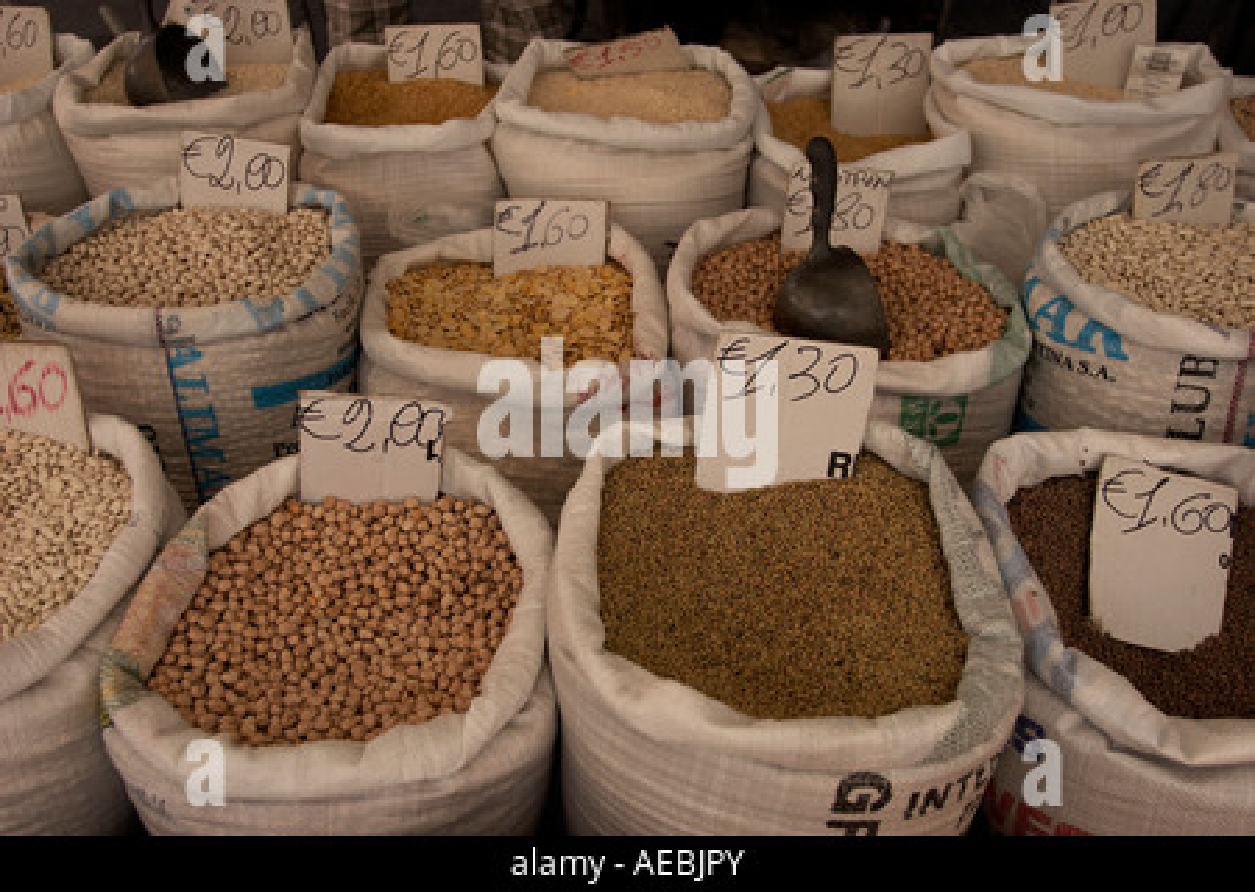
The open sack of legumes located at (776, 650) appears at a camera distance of 138.0 centimetres.
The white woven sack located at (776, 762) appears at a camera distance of 126.0 centimetres.
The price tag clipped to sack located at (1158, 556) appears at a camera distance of 147.7 centimetres.
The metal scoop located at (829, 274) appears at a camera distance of 167.4 centimetres.
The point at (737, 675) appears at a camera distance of 136.0 centimetres.
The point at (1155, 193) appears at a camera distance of 182.2 centimetres.
